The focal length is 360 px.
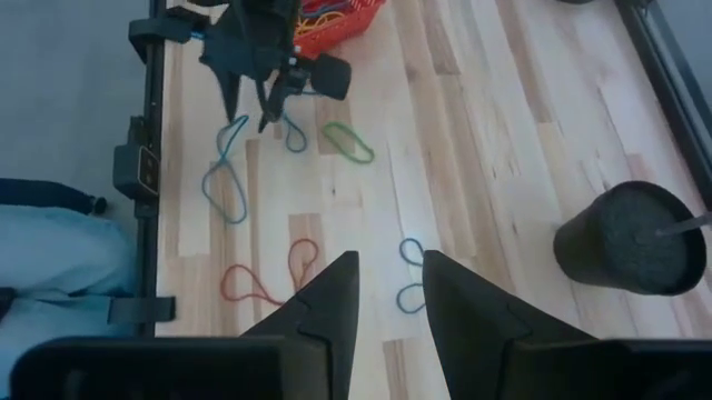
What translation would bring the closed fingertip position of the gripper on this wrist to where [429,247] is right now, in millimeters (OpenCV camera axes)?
(76, 35, 326)

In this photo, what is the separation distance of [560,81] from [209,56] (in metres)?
0.497

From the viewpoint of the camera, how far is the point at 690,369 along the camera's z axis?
1.42 inches

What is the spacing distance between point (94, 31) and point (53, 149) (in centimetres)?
50.0

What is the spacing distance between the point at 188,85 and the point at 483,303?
1.591 ft

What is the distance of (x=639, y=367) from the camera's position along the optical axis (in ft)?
0.118

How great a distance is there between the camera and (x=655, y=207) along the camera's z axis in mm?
392

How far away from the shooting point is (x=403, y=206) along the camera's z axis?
1.466 ft

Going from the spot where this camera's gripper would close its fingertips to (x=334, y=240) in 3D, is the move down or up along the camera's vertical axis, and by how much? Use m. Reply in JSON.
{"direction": "down", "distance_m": 0.026}

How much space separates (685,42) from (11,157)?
1.796 metres

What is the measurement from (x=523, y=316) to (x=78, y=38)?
71.00 inches

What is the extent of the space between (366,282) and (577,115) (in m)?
0.404

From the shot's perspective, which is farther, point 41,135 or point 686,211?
point 41,135

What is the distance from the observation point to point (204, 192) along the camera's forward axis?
41.6cm

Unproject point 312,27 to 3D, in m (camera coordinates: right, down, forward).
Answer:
(-0.063, -0.241, 0.494)

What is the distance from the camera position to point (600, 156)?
0.514 metres

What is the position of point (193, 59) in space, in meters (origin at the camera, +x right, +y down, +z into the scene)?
(-0.216, -0.187, 0.469)

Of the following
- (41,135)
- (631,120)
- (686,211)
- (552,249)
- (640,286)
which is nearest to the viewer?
(640,286)

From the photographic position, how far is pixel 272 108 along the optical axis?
38.0cm

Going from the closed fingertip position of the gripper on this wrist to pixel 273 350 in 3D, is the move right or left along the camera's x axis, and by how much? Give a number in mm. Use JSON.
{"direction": "left", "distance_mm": 19}

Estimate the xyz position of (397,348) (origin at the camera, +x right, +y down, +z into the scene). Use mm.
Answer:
(43, 159, 394)

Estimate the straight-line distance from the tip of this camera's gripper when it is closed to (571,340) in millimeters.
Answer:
57

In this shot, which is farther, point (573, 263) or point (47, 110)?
point (47, 110)

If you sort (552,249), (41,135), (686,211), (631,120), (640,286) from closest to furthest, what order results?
(640,286), (686,211), (552,249), (631,120), (41,135)

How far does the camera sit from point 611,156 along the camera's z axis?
0.517 meters

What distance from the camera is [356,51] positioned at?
51.0cm
